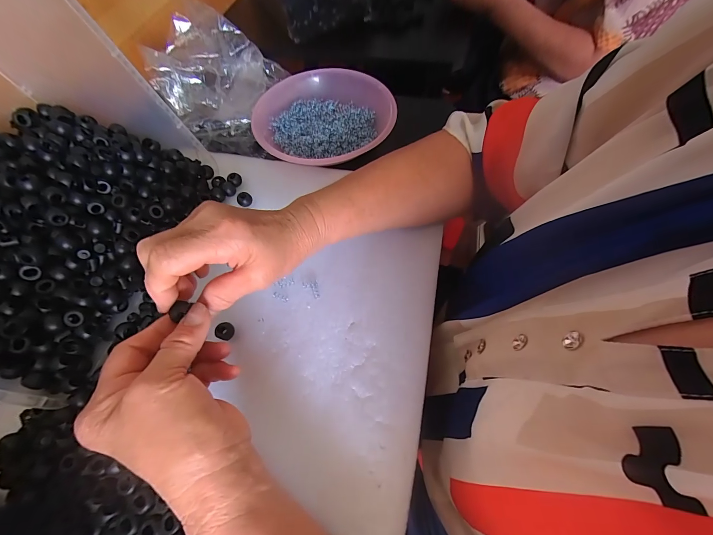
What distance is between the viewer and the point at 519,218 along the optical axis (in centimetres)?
28.8

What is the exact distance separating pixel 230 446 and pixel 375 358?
0.459ft

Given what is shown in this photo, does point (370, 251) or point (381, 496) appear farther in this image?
point (370, 251)

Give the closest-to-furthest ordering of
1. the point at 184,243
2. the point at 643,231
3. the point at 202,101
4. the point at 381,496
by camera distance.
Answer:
1. the point at 643,231
2. the point at 184,243
3. the point at 381,496
4. the point at 202,101

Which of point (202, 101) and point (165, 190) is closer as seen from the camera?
point (165, 190)

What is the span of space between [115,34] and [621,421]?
0.673 m

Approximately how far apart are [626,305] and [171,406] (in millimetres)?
264

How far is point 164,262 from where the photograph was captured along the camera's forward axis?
0.627 ft

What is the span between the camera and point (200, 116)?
436mm

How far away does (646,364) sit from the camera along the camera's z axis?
0.470 ft

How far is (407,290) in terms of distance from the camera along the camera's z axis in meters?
0.317

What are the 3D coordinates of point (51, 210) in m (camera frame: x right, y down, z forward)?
(-0.278, -0.052, 0.280)

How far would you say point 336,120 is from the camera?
17.38 inches

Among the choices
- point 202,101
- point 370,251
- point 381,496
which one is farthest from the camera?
point 202,101

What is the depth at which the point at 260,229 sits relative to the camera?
0.220 meters

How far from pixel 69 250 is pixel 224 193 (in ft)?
0.518

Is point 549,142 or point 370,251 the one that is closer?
point 549,142

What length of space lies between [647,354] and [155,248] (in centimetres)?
27.2

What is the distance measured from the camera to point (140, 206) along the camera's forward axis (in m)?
0.329

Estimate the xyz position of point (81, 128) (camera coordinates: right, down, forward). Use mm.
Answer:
(-285, -143, 317)

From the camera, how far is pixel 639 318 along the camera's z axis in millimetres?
164

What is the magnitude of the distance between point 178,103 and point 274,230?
1.075 feet

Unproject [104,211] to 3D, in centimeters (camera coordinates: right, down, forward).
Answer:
(-26.0, -5.7, 31.6)
